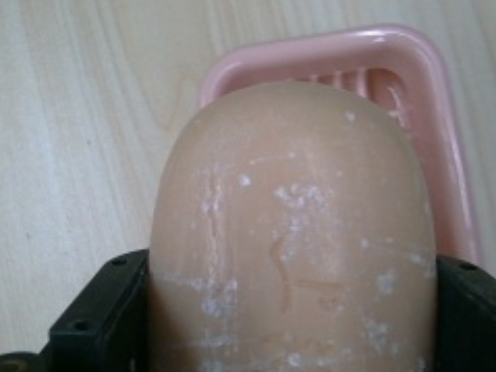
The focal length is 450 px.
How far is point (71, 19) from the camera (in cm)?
18.8
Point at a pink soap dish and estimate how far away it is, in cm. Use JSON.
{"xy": [378, 61], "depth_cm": 15.4}
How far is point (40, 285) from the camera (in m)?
0.183
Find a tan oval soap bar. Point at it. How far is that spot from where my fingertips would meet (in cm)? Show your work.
Where the fingertips would meet: at (277, 273), depth ≈ 11.2 cm
Tan oval soap bar: at (293, 262), depth ≈ 7.3 cm
Ahead = object depth − fingertip depth = 7.3 − 11.2 = -3.9 cm
Right of the fingertips ≈ -0.1 cm
Down from the fingertips ≈ -0.4 cm
Straight-line distance = √(ahead² + right² + down²) = √((-3.9)² + (-0.1)² + (-0.4)²) = 3.9 cm
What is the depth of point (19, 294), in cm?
18.3
